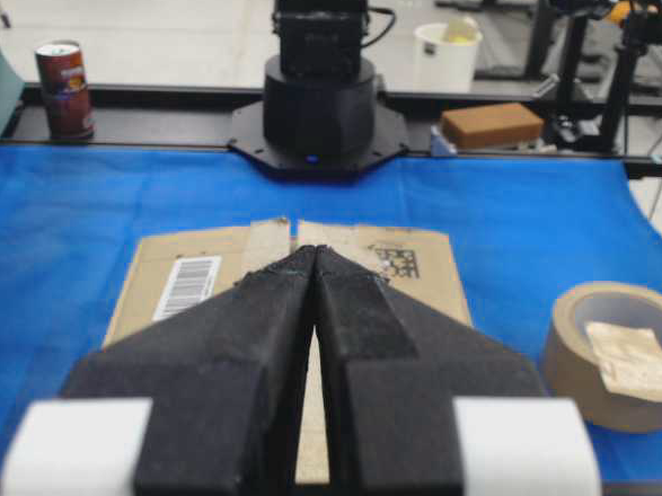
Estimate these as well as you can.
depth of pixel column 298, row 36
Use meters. 0.737
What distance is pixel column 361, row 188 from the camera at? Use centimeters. 74.4
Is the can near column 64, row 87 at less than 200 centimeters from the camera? Yes
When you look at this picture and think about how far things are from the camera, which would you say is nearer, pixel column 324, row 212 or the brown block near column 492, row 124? pixel column 324, row 212
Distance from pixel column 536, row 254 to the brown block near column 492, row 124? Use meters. 0.240
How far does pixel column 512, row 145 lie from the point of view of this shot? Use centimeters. 86.4
